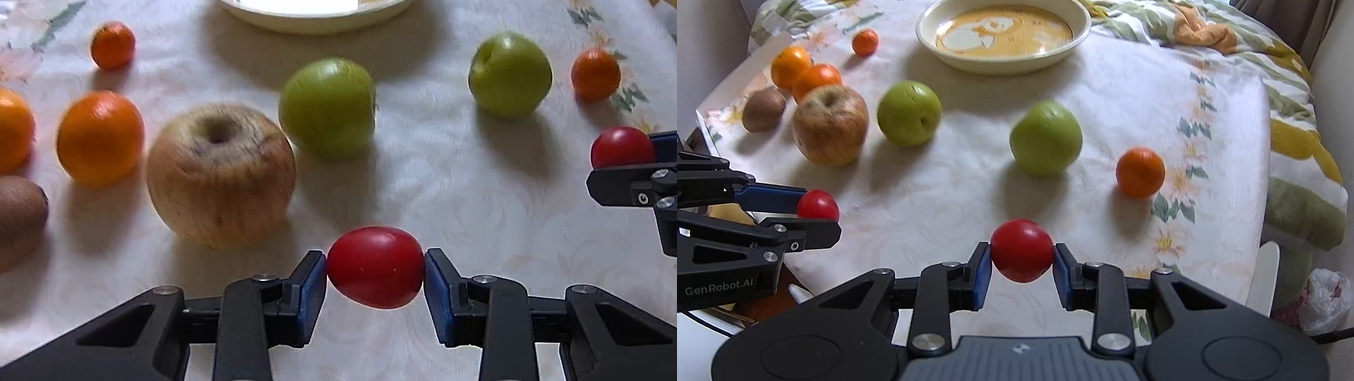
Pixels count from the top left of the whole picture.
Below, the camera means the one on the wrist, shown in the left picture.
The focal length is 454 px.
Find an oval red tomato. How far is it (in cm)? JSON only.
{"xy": [375, 267], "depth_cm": 13.2}
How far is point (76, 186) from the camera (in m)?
0.23
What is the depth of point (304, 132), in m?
0.23
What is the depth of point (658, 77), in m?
0.32
